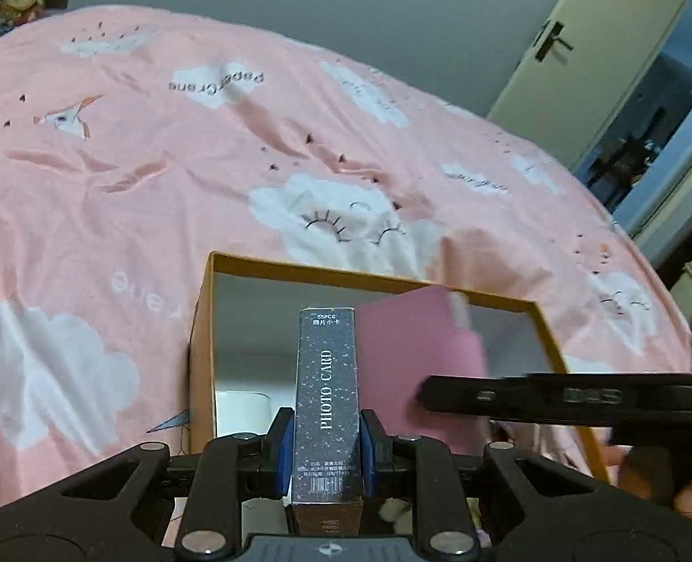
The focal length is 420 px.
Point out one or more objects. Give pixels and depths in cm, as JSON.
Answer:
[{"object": "open cardboard container", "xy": [205, 348], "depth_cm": 22.2}, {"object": "door", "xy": [582, 36], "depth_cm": 175.6}]

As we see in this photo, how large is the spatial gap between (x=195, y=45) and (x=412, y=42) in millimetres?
1505

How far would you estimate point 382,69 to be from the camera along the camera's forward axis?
191.6 cm

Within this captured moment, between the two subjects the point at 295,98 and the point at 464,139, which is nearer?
the point at 295,98

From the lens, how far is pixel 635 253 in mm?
932

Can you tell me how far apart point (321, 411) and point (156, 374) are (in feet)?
0.67

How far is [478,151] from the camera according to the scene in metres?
1.01

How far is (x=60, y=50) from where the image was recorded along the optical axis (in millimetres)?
574

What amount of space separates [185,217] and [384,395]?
0.934ft

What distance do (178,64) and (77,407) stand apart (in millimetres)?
639

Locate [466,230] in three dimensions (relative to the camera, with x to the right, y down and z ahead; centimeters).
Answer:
(14.4, -6.1, 49.1)

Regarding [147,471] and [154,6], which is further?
[154,6]

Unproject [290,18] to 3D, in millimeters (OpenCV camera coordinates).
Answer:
(-240, -1223, 1673)

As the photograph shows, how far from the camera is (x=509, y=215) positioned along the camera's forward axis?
0.54 metres

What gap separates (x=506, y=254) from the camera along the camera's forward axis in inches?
18.79

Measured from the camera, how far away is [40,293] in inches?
9.80

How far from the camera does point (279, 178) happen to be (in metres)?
0.47

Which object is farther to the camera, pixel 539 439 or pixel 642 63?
pixel 642 63
